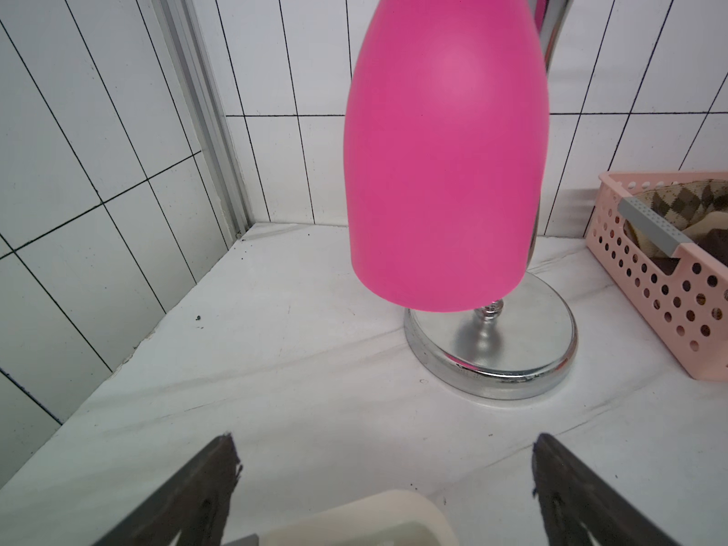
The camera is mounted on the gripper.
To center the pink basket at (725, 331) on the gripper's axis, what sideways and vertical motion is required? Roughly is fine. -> 238 mm right, 37 mm down.
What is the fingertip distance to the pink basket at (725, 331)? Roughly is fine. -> 263 mm.
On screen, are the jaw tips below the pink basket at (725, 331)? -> Yes.
